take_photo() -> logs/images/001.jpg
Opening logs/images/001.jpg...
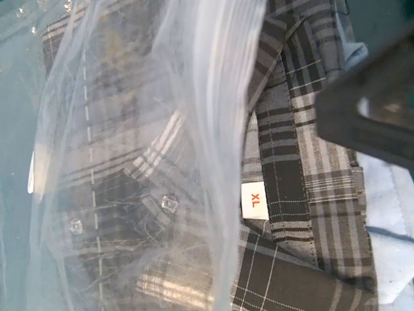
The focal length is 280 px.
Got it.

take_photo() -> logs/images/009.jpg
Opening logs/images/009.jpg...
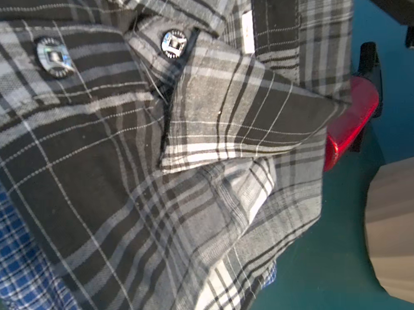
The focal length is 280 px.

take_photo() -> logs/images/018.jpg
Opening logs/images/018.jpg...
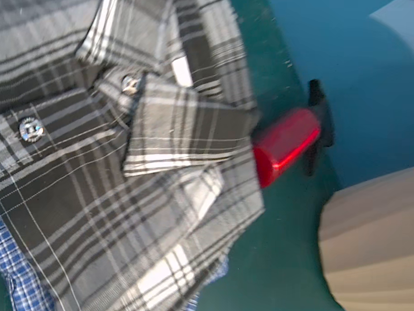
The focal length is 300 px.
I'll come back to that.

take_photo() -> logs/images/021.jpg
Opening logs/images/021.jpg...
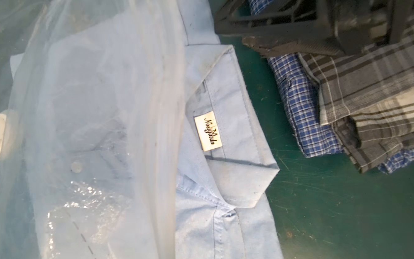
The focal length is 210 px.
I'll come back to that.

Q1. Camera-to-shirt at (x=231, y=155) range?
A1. 8 in

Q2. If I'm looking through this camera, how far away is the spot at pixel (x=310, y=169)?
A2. 9 in

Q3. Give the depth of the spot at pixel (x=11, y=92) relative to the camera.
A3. 8 in

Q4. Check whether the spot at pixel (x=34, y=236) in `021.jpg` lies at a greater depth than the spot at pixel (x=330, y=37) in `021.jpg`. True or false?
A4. true

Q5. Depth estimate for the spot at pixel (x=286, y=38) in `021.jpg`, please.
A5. 5 in

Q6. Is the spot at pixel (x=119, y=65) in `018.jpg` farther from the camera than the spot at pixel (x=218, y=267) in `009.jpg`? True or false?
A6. true

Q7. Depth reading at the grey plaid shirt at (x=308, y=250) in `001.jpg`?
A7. 6 in

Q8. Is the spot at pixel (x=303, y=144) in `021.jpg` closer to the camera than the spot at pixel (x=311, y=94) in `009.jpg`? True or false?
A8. false

